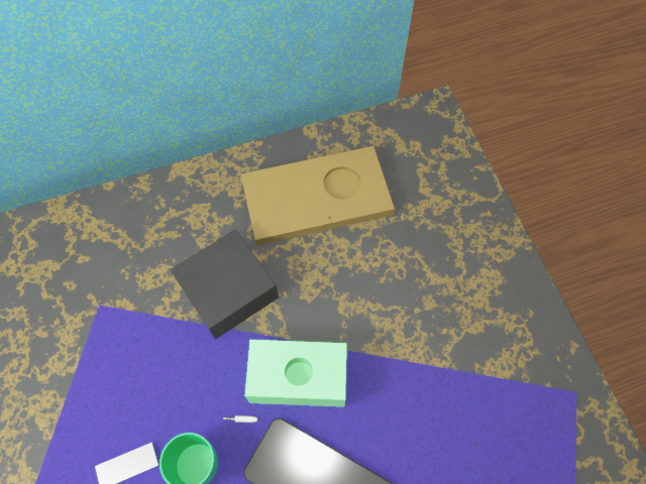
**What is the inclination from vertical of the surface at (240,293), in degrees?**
90

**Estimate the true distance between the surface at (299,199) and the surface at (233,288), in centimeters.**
16.0

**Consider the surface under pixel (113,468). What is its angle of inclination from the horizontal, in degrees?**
0

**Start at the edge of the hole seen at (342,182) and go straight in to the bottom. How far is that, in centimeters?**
0.8

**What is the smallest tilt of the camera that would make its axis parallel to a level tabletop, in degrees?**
65

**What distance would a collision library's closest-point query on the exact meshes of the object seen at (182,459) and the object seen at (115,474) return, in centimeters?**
1.7

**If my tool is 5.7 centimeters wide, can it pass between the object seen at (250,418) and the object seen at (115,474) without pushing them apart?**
Yes

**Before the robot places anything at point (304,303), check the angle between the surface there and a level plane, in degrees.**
0

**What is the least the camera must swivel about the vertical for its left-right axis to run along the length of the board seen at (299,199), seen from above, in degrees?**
14

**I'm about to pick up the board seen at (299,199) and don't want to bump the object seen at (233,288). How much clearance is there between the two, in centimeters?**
1.7

